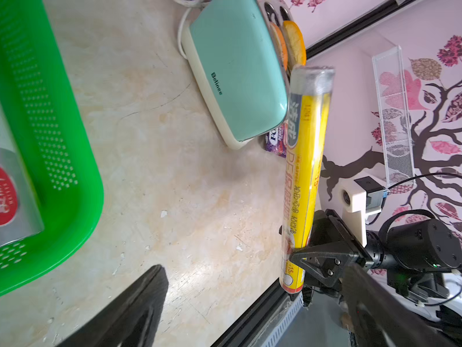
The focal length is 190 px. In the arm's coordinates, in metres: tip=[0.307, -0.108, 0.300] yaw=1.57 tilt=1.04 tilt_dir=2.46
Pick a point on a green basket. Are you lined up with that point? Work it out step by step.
Green basket: pixel (45, 109)
Spot straight below the gripper: (110, 241)
Offset right in the image: about -0.093 m
Offset up in the image: about 0.132 m
Image right, in the arm's axes = (cos(yaw), sin(yaw)) = (cos(1.57), sin(1.57)) = (0.001, 1.000)
Image up, in the arm's axes = (-sin(yaw), cos(yaw)) = (-1.000, 0.001)
Move = offset right * image right + offset up * image up = -0.093 * (0.001, 1.000) + 0.132 * (-1.000, 0.001) = (-0.132, -0.093) m
New position = tip + move = (0.307, -0.108) + (-0.132, -0.093) = (0.175, -0.201) m
Length of the move = sqrt((-0.132)^2 + (-0.093)^2) = 0.161 m
Lined up (within 0.02 m)? 0.161 >= 0.02, so no
